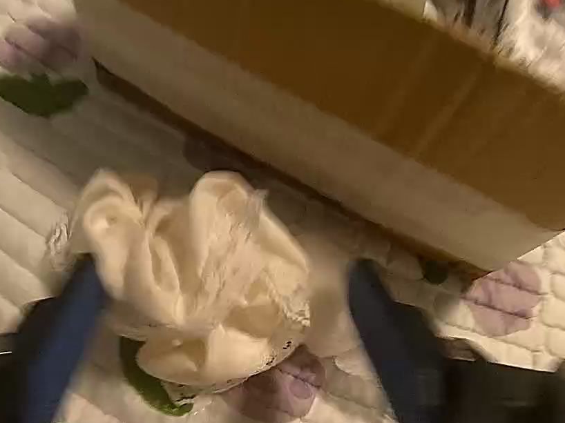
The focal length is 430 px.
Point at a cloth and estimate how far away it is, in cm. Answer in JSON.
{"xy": [206, 279], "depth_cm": 9.8}
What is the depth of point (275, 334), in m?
0.115
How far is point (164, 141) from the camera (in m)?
0.189
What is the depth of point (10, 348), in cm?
6.9
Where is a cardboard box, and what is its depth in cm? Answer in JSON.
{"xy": [390, 112], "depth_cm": 11.1}
